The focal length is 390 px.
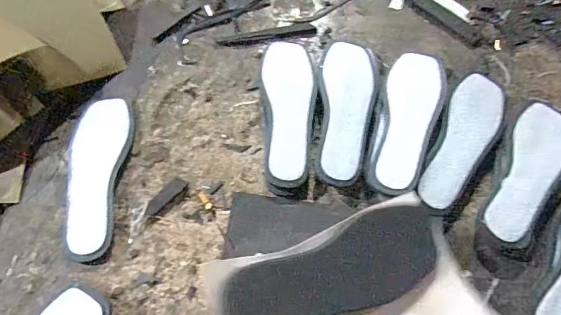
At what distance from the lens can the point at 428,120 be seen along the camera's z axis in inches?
22.08

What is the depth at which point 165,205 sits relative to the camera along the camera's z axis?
573 millimetres

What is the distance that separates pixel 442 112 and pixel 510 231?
18.4 centimetres

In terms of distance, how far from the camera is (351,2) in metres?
0.719

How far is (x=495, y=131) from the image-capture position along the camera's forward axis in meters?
0.571

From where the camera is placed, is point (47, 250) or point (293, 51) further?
point (293, 51)

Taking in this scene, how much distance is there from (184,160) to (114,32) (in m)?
0.276

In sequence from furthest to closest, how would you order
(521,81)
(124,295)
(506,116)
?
(521,81) > (506,116) > (124,295)

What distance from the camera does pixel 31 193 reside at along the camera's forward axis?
1.958ft

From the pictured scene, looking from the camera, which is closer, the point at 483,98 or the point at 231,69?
the point at 483,98

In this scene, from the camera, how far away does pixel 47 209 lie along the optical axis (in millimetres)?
573

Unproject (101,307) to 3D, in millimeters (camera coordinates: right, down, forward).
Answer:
(-218, 182, 473)

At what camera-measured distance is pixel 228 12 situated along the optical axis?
0.711m

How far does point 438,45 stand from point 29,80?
677mm

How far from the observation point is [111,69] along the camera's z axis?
66.3 centimetres

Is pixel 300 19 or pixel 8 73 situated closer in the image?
pixel 8 73

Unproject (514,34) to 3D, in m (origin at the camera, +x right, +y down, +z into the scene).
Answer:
(0.416, -0.218, 0.691)

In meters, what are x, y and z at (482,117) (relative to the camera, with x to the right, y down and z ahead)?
(0.301, -0.060, 0.580)

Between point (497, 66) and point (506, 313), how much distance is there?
40.1 cm

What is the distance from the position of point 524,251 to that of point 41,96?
0.745m

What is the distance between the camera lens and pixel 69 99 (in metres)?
0.645

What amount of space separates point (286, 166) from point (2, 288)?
0.421 m

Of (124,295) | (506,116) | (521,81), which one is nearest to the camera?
(124,295)
